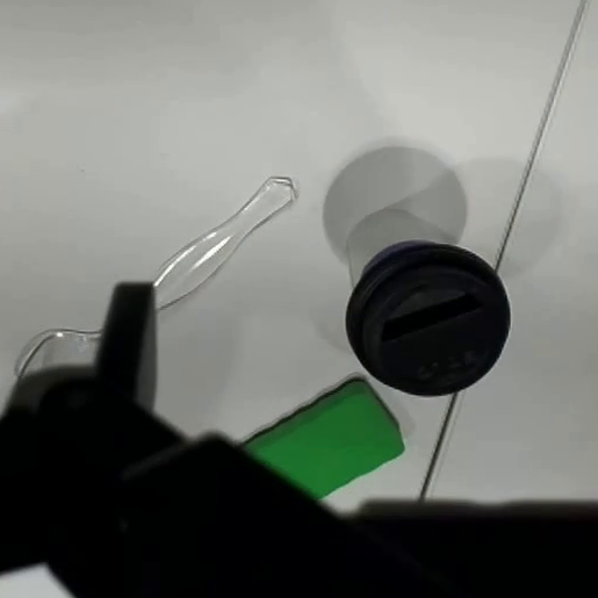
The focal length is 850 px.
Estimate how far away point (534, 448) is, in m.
0.562
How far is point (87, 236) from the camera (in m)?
0.495
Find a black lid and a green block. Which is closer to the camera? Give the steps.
Black lid: pixel (430, 303), depth ≈ 40.1 cm
Green block: pixel (337, 440), depth ≈ 53.3 cm
Comparison: 40.1 < 53.3
Closer to the camera: black lid
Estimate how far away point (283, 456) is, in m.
0.536
